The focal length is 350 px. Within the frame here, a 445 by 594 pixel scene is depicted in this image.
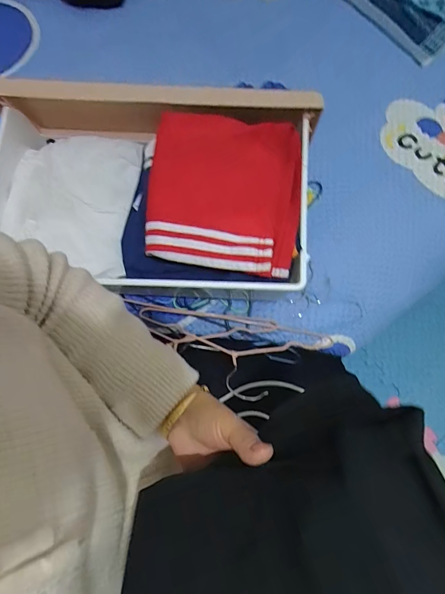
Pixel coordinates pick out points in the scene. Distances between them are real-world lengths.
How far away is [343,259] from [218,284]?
24.4 cm

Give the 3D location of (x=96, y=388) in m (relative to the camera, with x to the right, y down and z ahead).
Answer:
(-0.113, 0.082, 0.313)

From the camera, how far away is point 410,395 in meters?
0.965

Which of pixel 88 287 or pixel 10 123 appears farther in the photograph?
pixel 10 123

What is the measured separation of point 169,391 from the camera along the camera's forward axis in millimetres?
320

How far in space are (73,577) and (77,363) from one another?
0.163 metres

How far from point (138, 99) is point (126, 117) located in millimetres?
49

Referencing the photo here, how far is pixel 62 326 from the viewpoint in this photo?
12.27 inches

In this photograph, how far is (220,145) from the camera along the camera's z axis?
0.471 meters

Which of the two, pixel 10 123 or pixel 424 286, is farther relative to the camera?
pixel 424 286

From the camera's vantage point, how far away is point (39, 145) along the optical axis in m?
0.545

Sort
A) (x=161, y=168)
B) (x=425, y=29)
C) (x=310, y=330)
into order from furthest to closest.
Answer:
(x=425, y=29)
(x=310, y=330)
(x=161, y=168)

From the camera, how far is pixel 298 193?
47.0 centimetres

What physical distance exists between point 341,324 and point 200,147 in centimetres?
34.8

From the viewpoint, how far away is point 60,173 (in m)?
0.520

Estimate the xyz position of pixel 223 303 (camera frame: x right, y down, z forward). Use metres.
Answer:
(0.002, 0.011, 0.564)

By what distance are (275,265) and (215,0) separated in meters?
0.634

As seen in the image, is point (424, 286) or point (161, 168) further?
point (424, 286)

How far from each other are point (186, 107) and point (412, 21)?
534mm

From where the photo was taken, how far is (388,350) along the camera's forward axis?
0.977 meters

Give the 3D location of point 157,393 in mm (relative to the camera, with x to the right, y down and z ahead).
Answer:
(-60, 88, 318)

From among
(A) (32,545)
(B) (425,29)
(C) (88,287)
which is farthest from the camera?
(B) (425,29)

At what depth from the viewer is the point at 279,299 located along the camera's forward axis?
55.7cm
